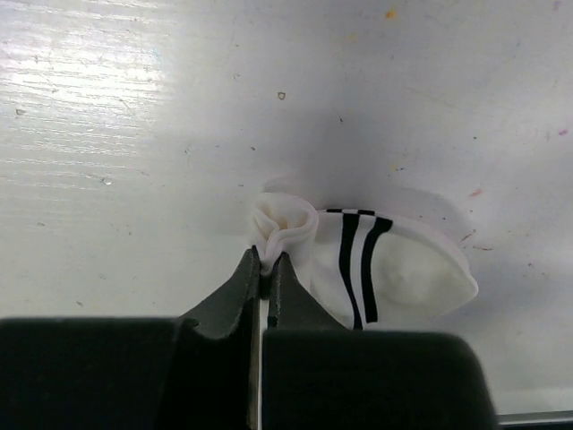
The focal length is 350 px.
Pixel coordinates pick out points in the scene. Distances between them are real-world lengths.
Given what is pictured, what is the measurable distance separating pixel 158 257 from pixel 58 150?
0.06m

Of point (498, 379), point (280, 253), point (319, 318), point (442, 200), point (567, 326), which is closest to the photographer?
point (319, 318)

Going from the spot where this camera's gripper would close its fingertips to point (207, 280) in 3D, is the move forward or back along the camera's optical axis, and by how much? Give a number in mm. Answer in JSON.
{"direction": "forward", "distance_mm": 27}

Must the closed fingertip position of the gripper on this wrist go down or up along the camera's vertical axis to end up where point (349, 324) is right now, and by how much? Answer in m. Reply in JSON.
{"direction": "down", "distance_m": 0.041}

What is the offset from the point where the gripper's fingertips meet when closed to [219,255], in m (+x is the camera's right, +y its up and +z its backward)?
(-0.025, -0.001, -0.018)

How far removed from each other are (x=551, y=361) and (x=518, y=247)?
164 mm

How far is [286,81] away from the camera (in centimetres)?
12.1

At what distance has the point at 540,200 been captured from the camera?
6.76 inches

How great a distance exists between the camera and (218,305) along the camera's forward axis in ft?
0.28

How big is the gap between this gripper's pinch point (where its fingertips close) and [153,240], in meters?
0.05

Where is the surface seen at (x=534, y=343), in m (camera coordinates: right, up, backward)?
(0.189, -0.095, -0.262)

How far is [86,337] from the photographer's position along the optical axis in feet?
0.10

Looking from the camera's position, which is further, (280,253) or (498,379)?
(498,379)

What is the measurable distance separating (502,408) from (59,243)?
399 mm

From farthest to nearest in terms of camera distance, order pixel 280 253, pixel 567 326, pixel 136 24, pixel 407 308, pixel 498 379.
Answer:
pixel 498 379 → pixel 567 326 → pixel 407 308 → pixel 280 253 → pixel 136 24

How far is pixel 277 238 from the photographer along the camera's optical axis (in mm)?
140

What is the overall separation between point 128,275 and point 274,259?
0.08m

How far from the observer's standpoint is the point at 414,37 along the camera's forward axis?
117mm

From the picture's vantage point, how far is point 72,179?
0.439 feet

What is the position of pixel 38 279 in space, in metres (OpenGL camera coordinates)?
(-0.116, -0.029, -0.162)

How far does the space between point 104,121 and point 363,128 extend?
95mm

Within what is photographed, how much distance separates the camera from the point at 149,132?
4.96 inches

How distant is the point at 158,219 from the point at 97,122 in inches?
1.82

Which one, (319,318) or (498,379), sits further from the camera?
(498,379)

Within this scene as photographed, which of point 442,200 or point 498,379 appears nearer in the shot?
point 442,200

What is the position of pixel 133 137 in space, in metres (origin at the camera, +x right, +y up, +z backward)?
(-0.055, 0.029, -0.126)

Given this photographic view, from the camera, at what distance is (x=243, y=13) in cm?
10.7
